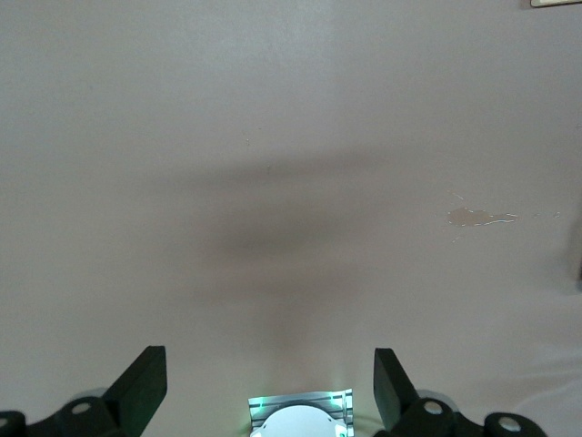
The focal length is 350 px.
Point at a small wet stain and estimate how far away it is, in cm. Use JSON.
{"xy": [464, 216], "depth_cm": 53.9}
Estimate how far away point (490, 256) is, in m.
0.566
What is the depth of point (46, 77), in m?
0.441
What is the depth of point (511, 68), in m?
0.466
